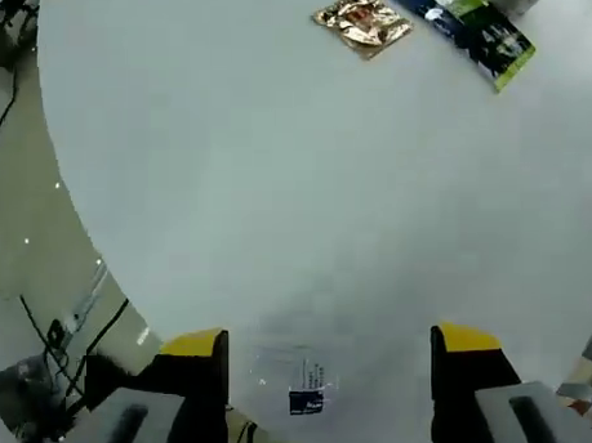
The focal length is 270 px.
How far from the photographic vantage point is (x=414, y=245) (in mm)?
159

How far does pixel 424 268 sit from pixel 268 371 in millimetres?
121

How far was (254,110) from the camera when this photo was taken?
6.63 inches

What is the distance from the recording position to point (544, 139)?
0.527ft

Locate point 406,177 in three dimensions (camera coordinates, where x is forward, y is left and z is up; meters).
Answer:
(0.162, -0.070, 0.028)

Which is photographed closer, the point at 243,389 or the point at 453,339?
the point at 453,339

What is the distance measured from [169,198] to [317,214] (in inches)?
3.84

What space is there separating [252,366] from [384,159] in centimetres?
15.9

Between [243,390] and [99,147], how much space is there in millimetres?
209

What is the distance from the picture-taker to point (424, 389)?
153mm

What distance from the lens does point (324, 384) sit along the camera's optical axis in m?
0.156

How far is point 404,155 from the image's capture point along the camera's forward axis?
0.163 m

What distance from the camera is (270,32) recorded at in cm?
17.4

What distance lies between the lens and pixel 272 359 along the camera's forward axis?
158 millimetres

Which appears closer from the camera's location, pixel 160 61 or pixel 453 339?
pixel 453 339

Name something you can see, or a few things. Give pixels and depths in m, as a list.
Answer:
- flat dark-and-green packet (468, 25): 0.163 m
- white counter (286, 178): 0.164 m
- crinkled gold sachet (363, 21): 0.172 m

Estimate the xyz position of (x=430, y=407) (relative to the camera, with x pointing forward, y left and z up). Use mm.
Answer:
(151, -95, -143)
